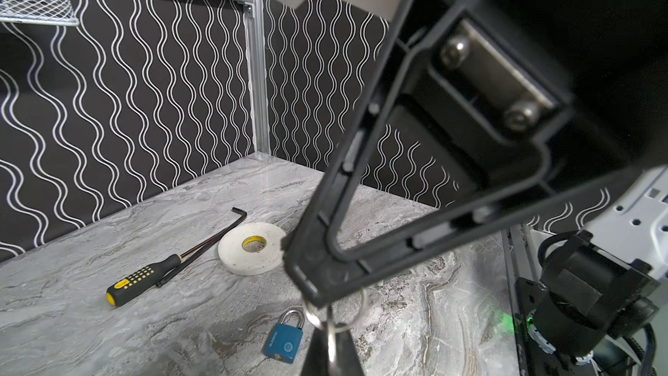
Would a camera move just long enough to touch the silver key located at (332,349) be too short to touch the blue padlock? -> Yes
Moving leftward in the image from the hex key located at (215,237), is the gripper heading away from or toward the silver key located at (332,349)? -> Away from
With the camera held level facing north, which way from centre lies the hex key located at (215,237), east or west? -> West
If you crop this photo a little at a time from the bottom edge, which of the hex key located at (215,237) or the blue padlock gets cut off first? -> The blue padlock
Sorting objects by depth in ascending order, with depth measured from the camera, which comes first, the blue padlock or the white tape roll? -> The blue padlock
